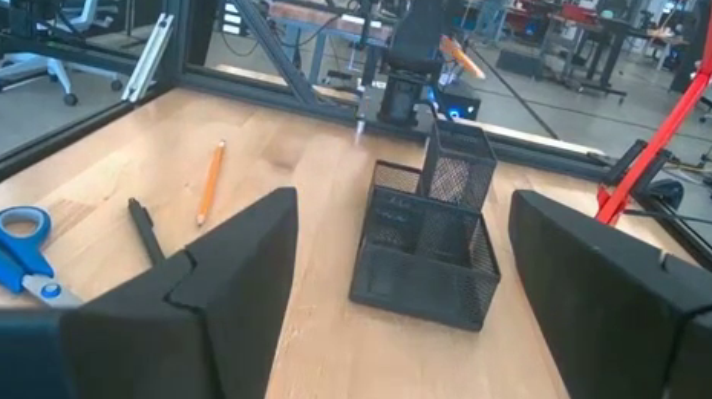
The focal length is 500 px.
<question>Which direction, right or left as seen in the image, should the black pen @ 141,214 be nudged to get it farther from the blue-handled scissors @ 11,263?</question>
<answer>Right</answer>
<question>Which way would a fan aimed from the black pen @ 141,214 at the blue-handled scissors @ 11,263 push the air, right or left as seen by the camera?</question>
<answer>Left</answer>
